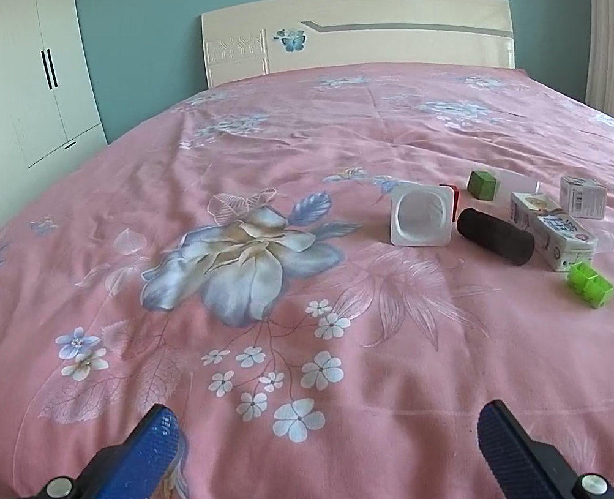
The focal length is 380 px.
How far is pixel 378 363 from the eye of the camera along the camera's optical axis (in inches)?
9.51

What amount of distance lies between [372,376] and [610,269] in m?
0.286

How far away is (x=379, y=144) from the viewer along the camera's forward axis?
0.667 m

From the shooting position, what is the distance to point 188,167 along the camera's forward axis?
698mm

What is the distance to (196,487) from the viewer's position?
19.0cm

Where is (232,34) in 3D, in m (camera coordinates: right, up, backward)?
(-0.441, 1.267, -1.905)

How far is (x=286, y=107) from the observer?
1.123 m

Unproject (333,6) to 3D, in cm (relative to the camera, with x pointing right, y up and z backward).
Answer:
(12.1, 138.4, -179.2)

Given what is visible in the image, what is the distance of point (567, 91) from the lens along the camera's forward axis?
1.830m

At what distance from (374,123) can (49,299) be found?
0.705 m

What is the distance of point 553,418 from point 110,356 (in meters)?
0.356

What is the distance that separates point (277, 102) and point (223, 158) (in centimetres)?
64.0

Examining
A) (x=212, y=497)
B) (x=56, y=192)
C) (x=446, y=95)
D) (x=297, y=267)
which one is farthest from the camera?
(x=446, y=95)

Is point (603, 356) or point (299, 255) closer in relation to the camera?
point (603, 356)

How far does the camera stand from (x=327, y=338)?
265mm

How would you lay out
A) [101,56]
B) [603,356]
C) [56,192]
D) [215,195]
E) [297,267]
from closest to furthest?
[603,356], [297,267], [215,195], [56,192], [101,56]

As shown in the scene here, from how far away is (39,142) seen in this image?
67.34 inches

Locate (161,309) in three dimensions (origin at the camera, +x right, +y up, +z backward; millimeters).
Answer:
(-139, -54, -336)

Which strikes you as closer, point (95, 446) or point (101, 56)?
point (95, 446)

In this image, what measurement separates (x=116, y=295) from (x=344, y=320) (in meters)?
0.255

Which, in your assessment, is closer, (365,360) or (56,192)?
(365,360)

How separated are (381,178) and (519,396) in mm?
365

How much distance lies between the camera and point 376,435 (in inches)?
7.96
